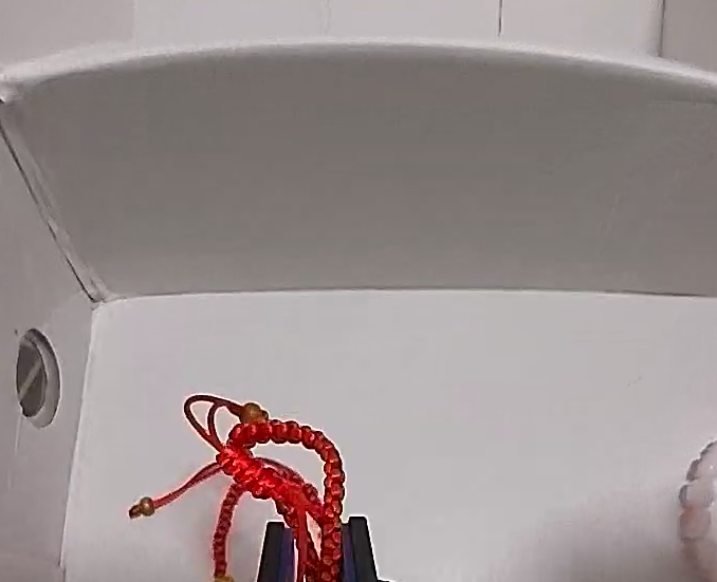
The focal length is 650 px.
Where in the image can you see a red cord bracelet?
(287,458)

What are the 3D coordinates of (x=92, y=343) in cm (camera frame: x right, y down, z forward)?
(-10.9, 2.0, 25.1)

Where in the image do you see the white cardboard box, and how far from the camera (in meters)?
(424, 205), 0.229 meters

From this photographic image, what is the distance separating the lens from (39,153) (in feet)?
0.620

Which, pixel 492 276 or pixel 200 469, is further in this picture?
pixel 492 276

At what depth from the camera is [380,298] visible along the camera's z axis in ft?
0.880

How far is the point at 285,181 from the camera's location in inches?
8.45

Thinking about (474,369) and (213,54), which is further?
(474,369)

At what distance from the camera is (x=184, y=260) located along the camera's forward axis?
245 mm

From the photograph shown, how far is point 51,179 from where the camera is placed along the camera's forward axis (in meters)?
0.199

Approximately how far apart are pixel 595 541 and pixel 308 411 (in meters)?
0.119

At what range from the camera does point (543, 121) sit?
19.8cm

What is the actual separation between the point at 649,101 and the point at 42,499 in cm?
24.0

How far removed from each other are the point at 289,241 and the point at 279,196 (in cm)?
2.5

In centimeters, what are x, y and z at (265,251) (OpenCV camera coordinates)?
(-3.5, -1.5, 24.6)

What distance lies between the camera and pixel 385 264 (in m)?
0.256

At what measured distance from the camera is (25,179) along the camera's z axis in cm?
19.5

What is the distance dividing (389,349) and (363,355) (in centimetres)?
1.1

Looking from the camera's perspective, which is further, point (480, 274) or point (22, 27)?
point (480, 274)
